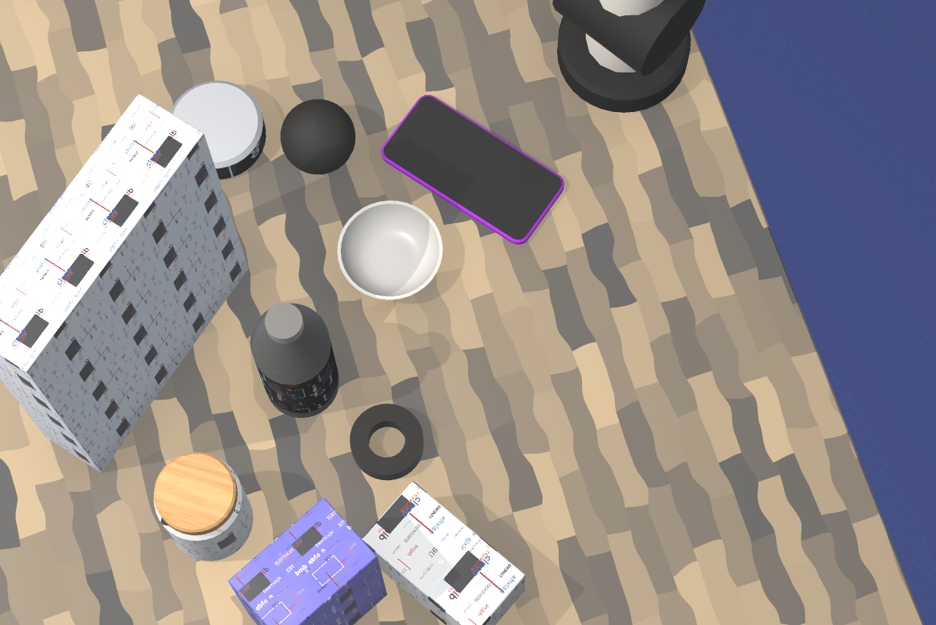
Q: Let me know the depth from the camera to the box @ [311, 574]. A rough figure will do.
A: about 159 centimetres
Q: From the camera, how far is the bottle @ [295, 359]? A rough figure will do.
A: about 167 centimetres
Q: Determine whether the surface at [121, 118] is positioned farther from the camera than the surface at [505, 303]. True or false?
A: false
